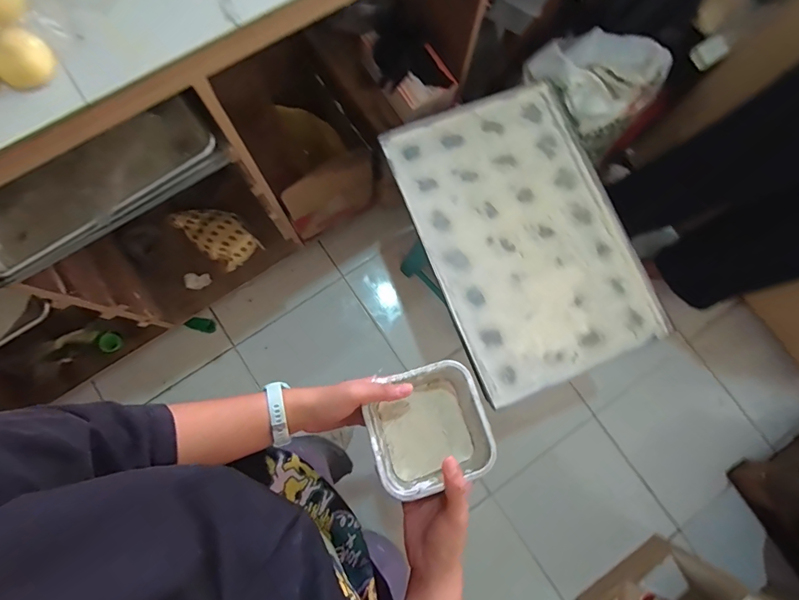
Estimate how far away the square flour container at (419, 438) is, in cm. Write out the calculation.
Edge pixels: (405, 371), (439, 492)
Real size ≈ 13.9 cm
Size in pixels = √((439 - 405)² + (492 - 371)²) = 126 px
Focal length ≈ 400 px
Distance from the camera = focal length · real size / size in pixels = 400 · 13.9 / 126 = 44.1 cm
